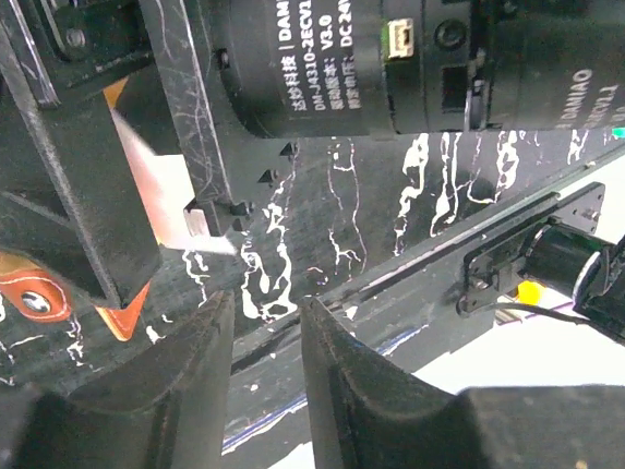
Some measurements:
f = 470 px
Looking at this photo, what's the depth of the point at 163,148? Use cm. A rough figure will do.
Close to 13 centimetres.

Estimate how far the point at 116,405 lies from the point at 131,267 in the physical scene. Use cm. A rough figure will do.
Estimated: 6 centimetres.

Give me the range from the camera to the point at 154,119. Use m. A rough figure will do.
The camera is 0.13 metres from the point at 154,119.

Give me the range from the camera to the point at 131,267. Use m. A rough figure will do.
The camera is 0.11 metres from the point at 131,267.

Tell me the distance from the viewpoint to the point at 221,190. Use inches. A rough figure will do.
5 inches, roughly.

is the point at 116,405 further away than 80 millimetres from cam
no

